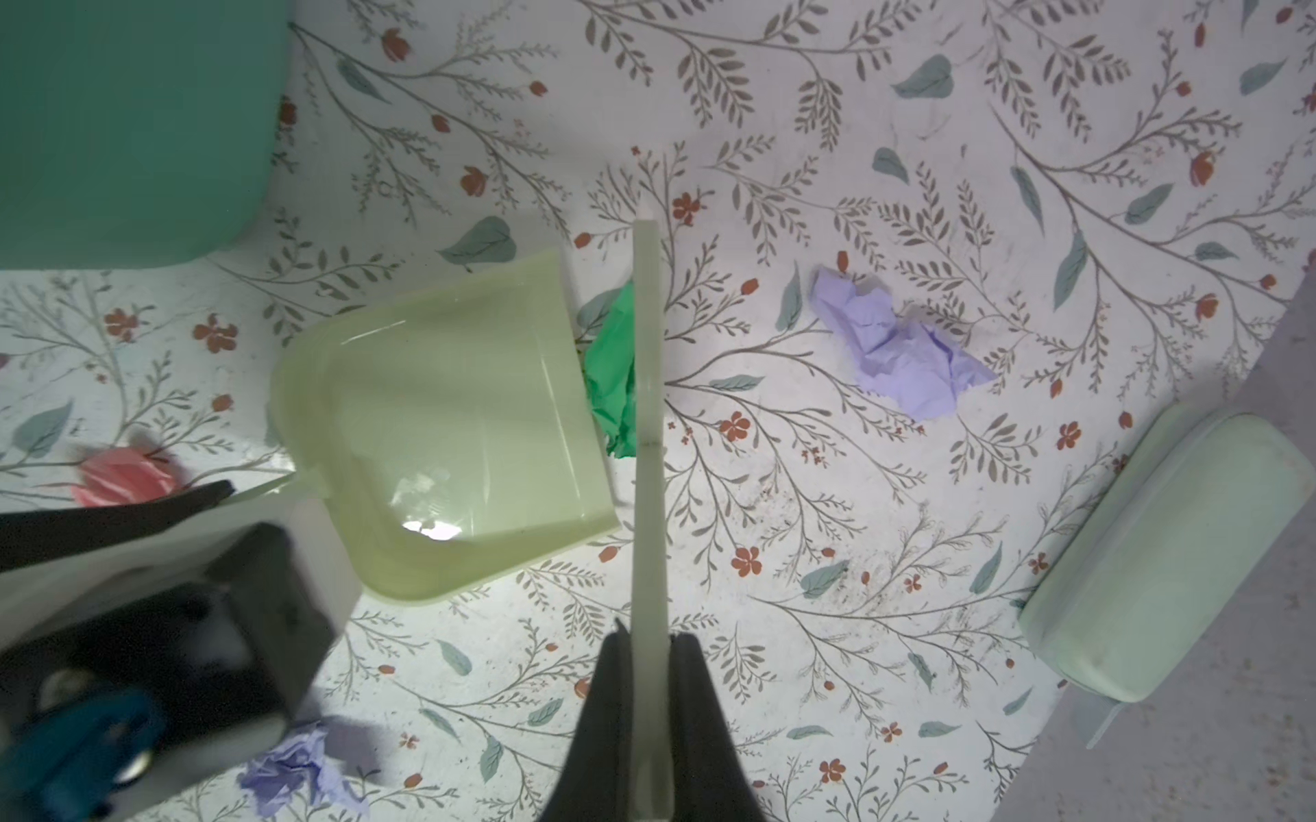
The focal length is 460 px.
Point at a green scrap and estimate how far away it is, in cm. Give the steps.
Pixel: (612, 377)
Edges: (608, 312), (610, 455)
Size in pixels = sqrt((610 - 608)**2 + (455 - 312)**2) = 143 px
Real size ~ 6.7 cm
Distance = focal length * real size / size in pixels = 460 * 6.7 / 143 = 21.6 cm
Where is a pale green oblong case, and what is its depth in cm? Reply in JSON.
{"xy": [1167, 549], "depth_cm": 25.2}
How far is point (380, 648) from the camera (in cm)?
24.4
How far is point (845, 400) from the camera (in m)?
0.252
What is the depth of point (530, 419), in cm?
22.1
